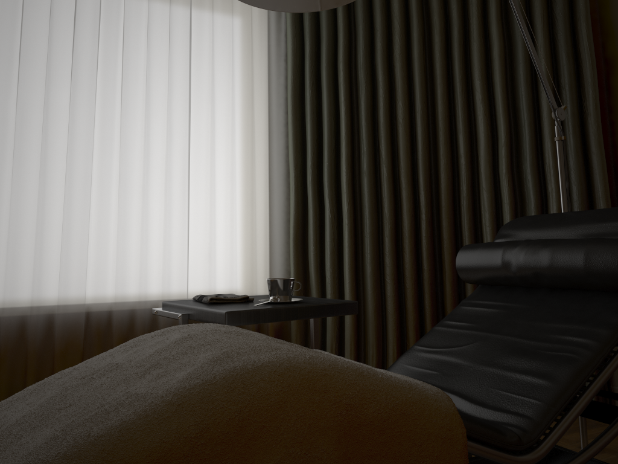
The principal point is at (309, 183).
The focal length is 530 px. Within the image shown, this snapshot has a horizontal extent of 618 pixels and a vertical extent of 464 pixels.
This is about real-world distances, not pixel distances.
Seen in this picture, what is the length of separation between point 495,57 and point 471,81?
166 mm

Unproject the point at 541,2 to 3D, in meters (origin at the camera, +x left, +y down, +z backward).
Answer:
(-1.10, -0.86, -2.52)

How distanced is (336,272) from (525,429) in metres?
1.61

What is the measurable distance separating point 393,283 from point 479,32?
129cm

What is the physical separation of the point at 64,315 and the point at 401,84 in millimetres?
1896

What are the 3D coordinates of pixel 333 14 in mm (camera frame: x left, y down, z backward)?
(-131, -912, -2867)

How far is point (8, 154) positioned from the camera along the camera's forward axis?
2.33 m

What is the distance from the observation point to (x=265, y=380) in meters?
0.80

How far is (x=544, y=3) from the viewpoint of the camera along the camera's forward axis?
2527 millimetres

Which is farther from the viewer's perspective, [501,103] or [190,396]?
[501,103]

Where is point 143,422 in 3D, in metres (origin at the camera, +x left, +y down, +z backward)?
(0.23, 0.33, -0.73)

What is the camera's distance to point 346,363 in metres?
0.92

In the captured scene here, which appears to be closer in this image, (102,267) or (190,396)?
(190,396)

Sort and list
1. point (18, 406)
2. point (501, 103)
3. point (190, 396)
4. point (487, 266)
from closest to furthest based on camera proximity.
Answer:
point (190, 396) < point (18, 406) < point (487, 266) < point (501, 103)

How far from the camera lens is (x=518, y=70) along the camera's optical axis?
2538mm

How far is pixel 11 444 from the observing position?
800mm

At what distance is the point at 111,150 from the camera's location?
2.52m

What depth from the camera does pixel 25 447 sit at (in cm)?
76

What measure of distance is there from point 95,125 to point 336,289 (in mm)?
1401

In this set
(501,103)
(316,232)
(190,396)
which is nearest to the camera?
(190,396)

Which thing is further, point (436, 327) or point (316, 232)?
point (316, 232)

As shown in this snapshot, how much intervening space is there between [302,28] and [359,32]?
1.15 feet

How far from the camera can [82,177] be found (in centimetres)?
243
